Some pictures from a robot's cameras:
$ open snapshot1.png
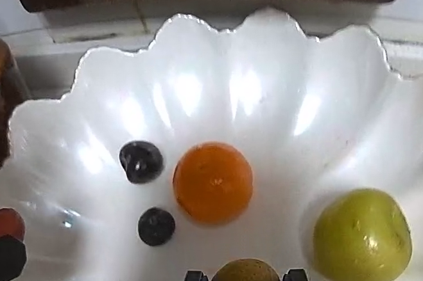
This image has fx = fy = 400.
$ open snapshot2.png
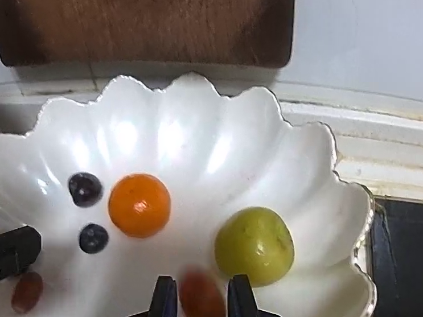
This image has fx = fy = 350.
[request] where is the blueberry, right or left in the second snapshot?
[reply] left
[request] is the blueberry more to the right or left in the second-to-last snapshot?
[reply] left
